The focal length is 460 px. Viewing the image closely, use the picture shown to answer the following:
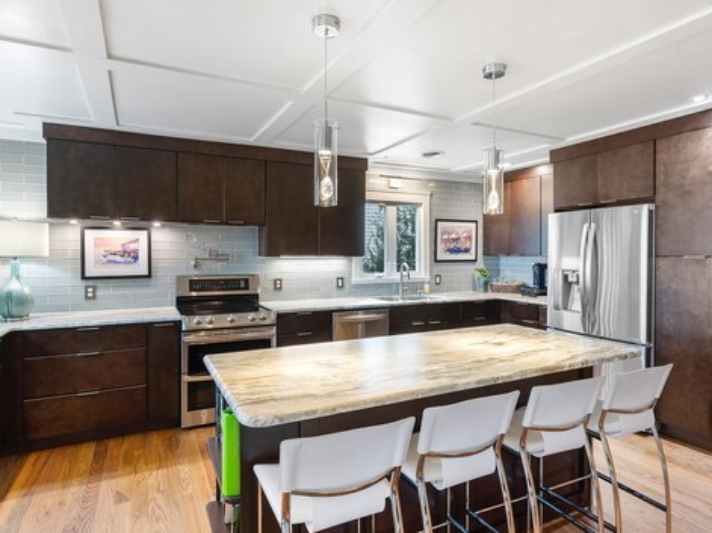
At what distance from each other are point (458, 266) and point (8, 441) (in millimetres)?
4650

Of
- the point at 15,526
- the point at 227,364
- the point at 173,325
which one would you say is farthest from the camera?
the point at 173,325

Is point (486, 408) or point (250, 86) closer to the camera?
point (486, 408)

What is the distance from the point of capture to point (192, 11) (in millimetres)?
1928

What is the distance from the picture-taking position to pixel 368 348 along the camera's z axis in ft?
7.98

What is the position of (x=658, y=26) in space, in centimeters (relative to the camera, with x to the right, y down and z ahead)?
(134, -107, 201)

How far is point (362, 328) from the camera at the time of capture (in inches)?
175

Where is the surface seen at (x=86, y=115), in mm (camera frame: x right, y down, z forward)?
(-1952, -1098, 3361)

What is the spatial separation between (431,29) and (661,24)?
1.01m

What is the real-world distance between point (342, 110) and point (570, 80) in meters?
1.44

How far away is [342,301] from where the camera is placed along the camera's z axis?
4739mm

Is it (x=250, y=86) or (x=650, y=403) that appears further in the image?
(x=250, y=86)

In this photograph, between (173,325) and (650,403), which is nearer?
(650,403)

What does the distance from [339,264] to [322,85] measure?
2.53 metres

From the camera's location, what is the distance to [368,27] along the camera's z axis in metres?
2.02

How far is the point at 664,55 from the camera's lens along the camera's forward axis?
7.51 ft

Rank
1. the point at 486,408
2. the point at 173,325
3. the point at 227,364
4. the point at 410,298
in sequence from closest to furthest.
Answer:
the point at 486,408, the point at 227,364, the point at 173,325, the point at 410,298

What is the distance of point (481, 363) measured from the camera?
2063 mm

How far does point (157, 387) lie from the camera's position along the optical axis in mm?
3663

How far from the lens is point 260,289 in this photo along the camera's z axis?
4591 mm

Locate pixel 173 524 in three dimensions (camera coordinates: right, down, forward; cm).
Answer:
(-95, 135, 242)

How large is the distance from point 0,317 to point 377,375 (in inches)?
124

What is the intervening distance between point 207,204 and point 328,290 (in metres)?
1.57
